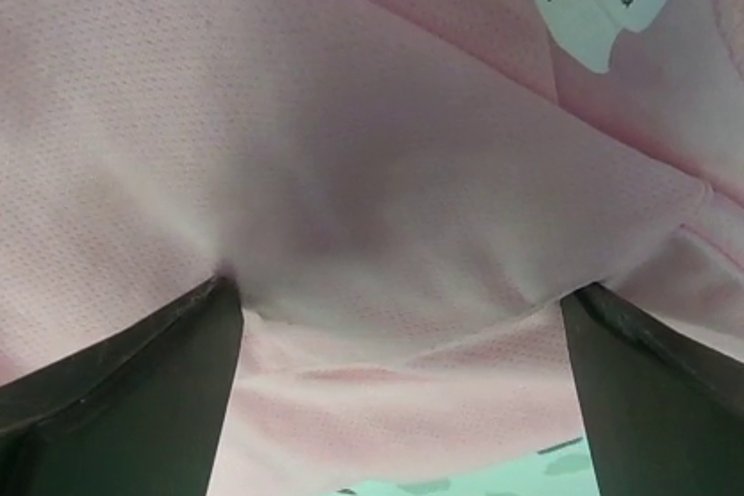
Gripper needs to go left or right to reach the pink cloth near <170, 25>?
Left, judging by the image.

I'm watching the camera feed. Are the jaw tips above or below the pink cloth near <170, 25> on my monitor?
In the image, the jaw tips are below the pink cloth near <170, 25>.

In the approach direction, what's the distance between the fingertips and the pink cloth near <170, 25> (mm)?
11 millimeters in the pointing direction.

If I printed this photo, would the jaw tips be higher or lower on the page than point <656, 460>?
In the photo, the jaw tips appear higher than point <656, 460>.

